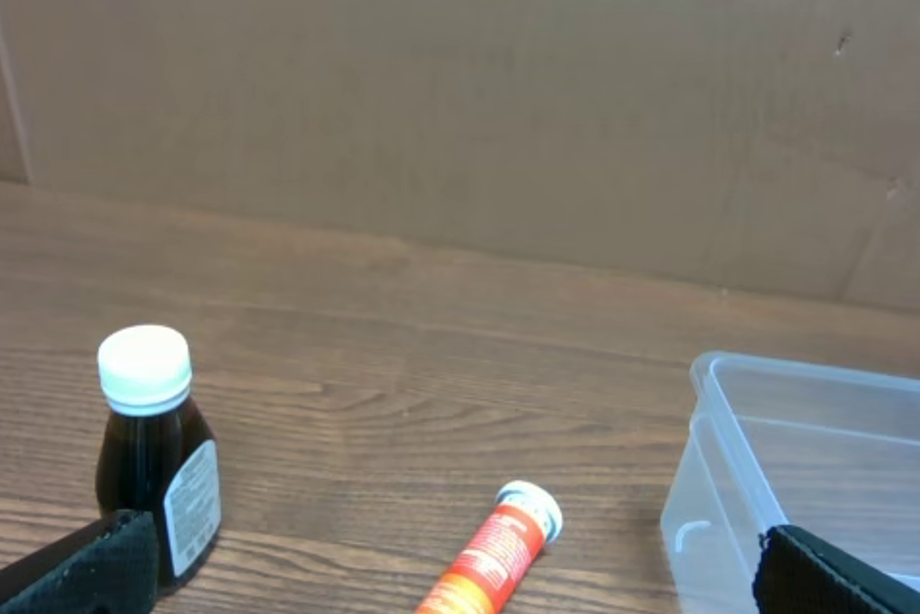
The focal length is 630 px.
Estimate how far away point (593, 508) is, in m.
0.337
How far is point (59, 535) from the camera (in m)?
0.276
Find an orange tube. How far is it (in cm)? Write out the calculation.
Location: (473, 585)
Endpoints: (443, 571), (499, 613)
Size in the image = √((499 - 443)² + (613 - 571)²) = 70 px
True size ≈ 2.8 cm
Distance from the camera = focal length · true size / size in the image = 630 · 2.8 / 70 = 25.2 cm
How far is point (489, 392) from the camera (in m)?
0.416
